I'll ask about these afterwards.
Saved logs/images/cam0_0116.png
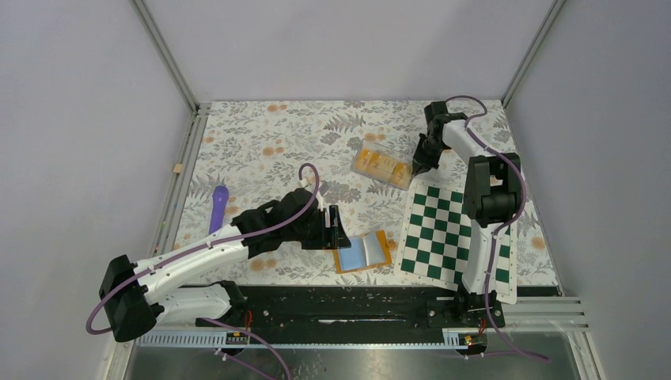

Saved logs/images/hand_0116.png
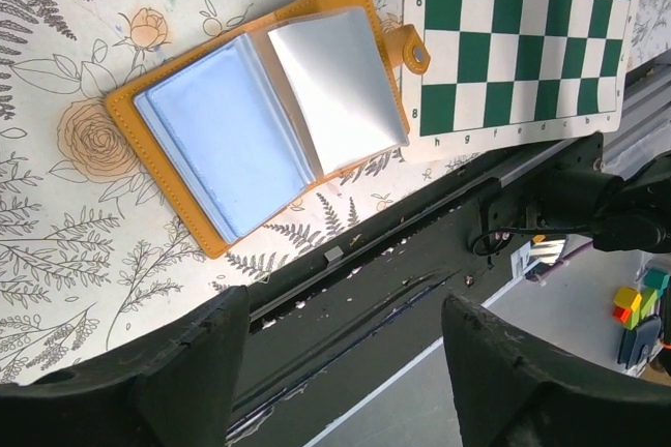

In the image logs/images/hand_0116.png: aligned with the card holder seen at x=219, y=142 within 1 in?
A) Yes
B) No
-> B) No
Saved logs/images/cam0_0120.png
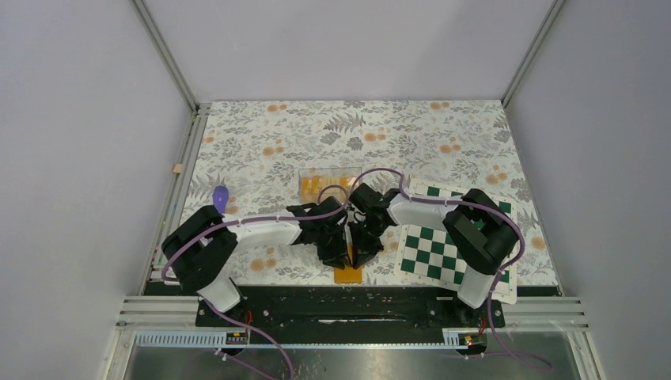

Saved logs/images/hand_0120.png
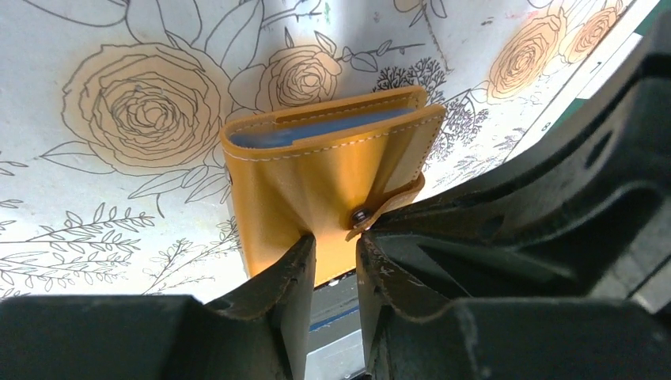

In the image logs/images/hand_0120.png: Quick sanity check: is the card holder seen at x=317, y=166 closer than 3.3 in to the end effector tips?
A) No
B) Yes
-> B) Yes
